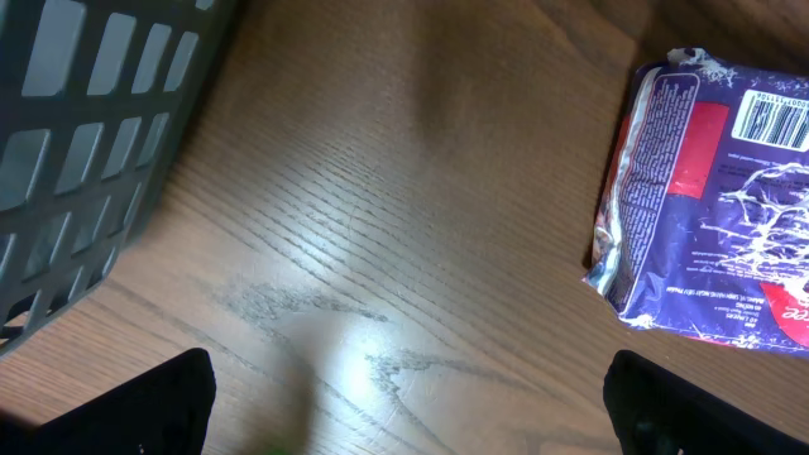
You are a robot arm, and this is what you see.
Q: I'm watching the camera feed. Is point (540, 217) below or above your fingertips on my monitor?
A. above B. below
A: A
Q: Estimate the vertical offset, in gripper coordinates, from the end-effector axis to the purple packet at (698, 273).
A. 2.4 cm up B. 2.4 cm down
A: B
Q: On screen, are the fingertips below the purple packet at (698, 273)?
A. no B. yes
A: B
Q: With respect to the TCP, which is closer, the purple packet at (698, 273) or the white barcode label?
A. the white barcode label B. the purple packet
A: B
